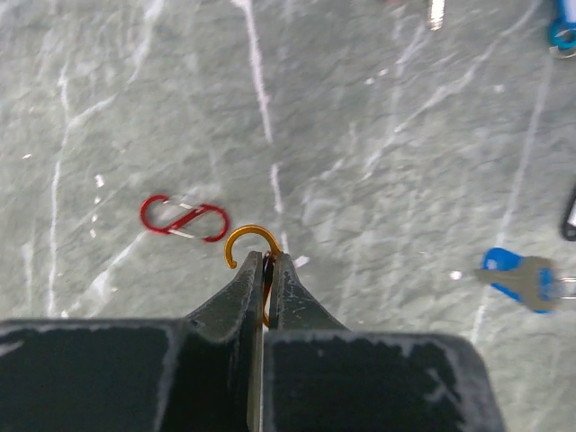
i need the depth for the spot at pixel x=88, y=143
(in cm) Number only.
19.8

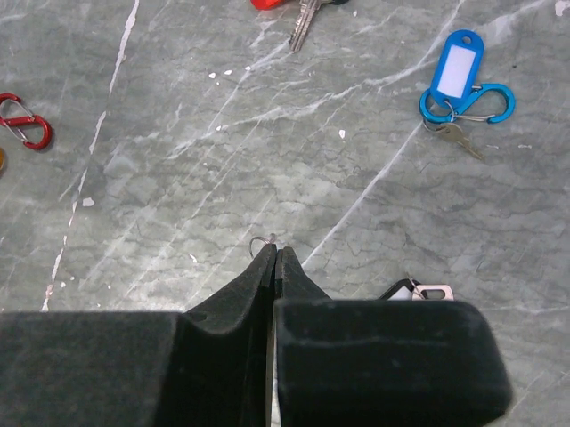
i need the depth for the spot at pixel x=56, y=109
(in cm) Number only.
24.5

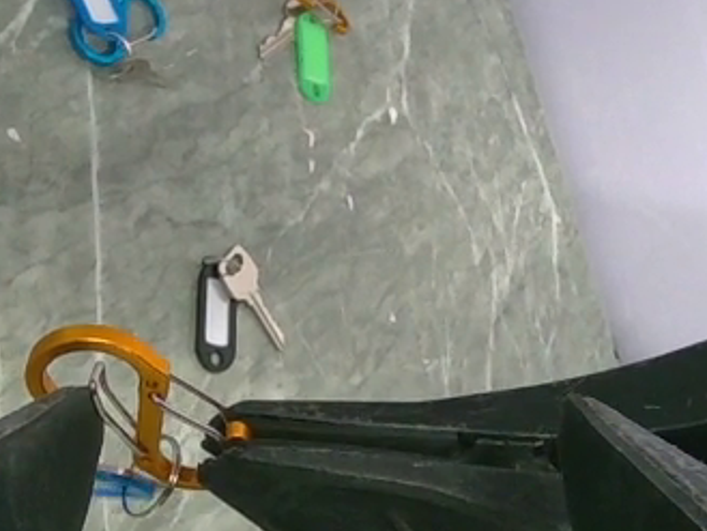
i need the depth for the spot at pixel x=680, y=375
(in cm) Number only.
17.5

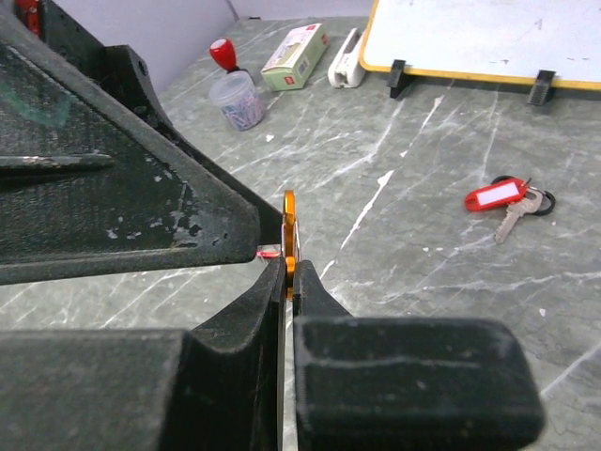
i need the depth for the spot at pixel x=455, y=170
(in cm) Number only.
34.5

